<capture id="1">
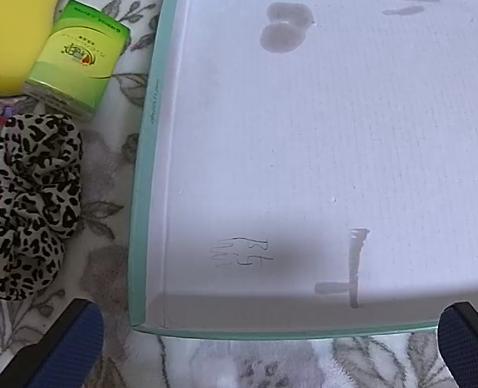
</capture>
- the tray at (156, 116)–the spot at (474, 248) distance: 175 millimeters
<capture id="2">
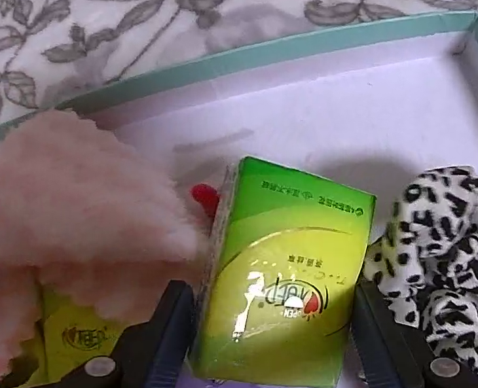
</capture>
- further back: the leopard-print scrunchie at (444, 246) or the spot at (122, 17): The spot at (122, 17)
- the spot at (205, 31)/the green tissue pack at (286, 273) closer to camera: The green tissue pack at (286, 273)
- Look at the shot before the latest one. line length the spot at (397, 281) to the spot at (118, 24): 221 millimeters
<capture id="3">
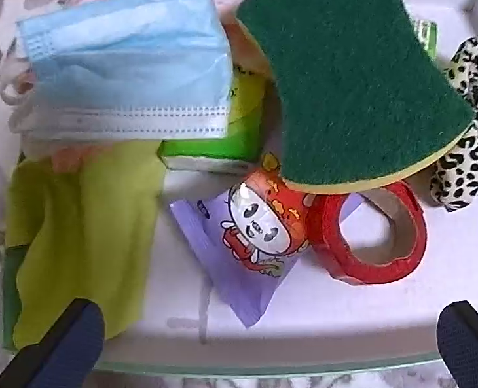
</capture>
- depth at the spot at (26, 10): 277 millimeters
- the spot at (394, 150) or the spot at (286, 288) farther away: The spot at (286, 288)
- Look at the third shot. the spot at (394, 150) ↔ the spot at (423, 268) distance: 85 millimeters
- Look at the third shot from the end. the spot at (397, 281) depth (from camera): 177 millimeters
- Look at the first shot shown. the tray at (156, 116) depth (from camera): 199 millimeters
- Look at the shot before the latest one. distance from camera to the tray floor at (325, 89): 174 millimeters
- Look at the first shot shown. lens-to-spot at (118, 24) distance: 234 millimeters
